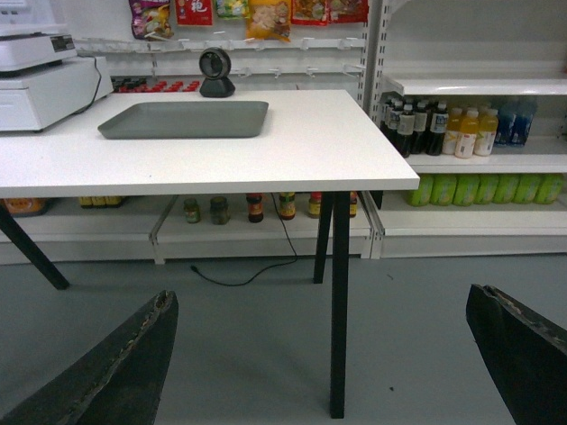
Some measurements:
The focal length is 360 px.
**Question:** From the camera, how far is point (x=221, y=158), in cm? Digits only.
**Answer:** 65.5

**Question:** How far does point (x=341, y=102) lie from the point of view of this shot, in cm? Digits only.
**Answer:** 103.0

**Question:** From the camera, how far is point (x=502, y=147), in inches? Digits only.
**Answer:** 63.5

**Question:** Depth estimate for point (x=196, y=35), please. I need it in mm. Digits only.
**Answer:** 1506

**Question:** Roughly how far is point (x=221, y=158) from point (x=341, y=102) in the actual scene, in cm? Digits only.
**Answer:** 51.3

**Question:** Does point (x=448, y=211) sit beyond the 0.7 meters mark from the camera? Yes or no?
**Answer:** yes

